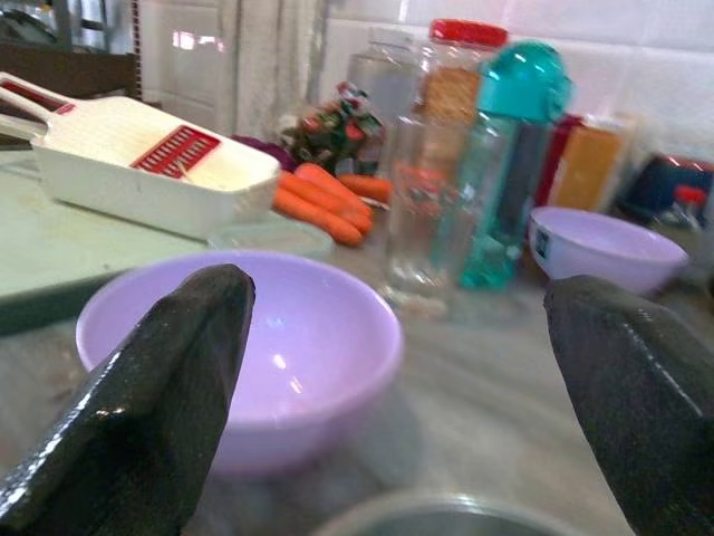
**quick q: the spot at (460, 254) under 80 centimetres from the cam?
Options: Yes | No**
Yes

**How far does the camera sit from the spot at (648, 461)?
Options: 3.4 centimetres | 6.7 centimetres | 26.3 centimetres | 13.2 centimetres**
6.7 centimetres

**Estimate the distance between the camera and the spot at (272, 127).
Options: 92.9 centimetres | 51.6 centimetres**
92.9 centimetres

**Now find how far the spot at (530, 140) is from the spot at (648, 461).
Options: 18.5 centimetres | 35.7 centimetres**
35.7 centimetres

